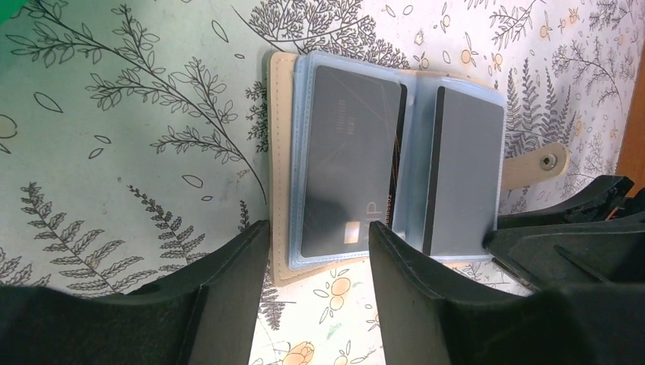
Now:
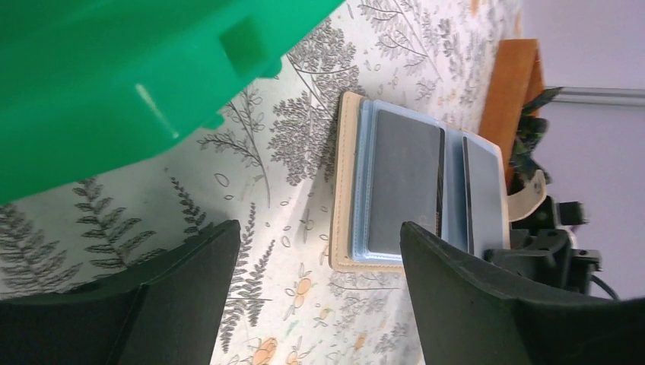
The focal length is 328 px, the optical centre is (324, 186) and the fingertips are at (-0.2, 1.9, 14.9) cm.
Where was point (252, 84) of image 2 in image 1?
[207, 70]
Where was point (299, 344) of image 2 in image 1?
[348, 349]
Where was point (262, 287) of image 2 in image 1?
[276, 289]
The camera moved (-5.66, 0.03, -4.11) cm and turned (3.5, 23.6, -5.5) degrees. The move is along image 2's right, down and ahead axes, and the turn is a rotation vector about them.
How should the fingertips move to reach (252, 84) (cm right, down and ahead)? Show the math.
Same point in image 1: (207, 70)
Lens distortion: small
With the camera's turn undone = (207, 70) rotated by (-3.5, -23.6, 5.5) degrees = (38, 43)
Parallax in x = 38 - 252 = -214 px
Pixels from centre = 38 - 324 = -286 px
Depth = (focal length · move right - pixels from centre · move ahead) / parallax = (328 · (-5.66) - (-286) · (-4.11)) / (-214) = (-1856.48 - 1175.46) / (-214) = -3031.94 / (-214) = 14.2 cm
Right of the camera = (x - centre x) · depth / focal length = (252 - 324) · 14.2 / 328 = -3.1 cm
Down from the camera = (y - centre y) · depth / focal length = (84 - 186) · 14.2 / 328 = -4.4 cm
Offset = (right, down, depth) - fingertips = (-3.1, -4.4, 14.2) - (-0.2, 1.9, 14.9) = (-2.9, -6.3, -0.7) cm
Between the fingers? no
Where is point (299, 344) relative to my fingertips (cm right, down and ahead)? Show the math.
Same point in image 1: (348, 349)
Lens distortion: small
With the camera's turn undone = (348, 349) rotated by (-3.5, -23.6, 5.5) degrees = (188, 382)
Parallax in x = 188 - 299 = -111 px
Pixels from centre = 188 - 324 = -136 px
Depth = (focal length · move right - pixels from centre · move ahead) / parallax = (328 · (-5.66) - (-136) · (-4.11)) / (-111) = (-1856.48 - 558.96) / (-111) = -2415.44 / (-111) = 21.8 cm
Right of the camera = (x - centre x) · depth / focal length = (299 - 324) · 21.8 / 328 = -1.7 cm
Down from the camera = (y - centre y) · depth / focal length = (344 - 186) · 21.8 / 328 = 10.5 cm
Offset = (right, down, depth) - fingertips = (-1.7, 10.5, 21.8) - (-0.2, 1.9, 14.9) = (-1.5, 8.6, 6.9) cm
Between the fingers? no
